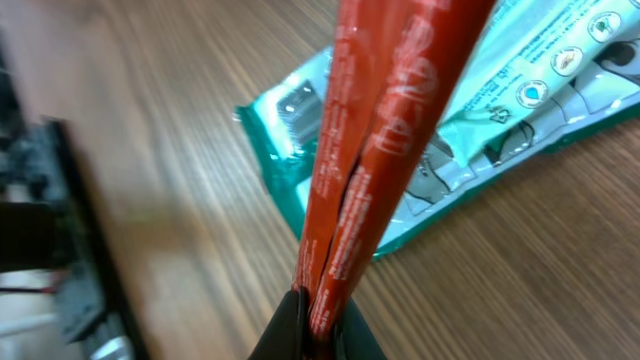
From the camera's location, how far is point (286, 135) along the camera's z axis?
22.9 centimetres

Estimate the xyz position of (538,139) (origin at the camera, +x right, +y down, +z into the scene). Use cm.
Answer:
(10.5, -1.9, 16.3)

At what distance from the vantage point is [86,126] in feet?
1.235

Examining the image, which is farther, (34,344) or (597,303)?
(34,344)

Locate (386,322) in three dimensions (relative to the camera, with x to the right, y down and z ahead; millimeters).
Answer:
(40, 85, 203)

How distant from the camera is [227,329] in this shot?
25.7 cm

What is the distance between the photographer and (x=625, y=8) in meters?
0.143

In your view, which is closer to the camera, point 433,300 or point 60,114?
point 433,300

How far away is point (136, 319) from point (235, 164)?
6.80 inches

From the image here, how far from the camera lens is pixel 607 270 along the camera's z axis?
0.159 meters

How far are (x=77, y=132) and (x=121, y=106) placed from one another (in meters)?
0.082

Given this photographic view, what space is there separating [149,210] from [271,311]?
156mm

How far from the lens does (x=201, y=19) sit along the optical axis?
0.307 m

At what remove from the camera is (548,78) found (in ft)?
0.493

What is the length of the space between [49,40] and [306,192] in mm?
448

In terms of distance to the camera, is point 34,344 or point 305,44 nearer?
point 305,44

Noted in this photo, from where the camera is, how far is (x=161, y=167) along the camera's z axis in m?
0.311
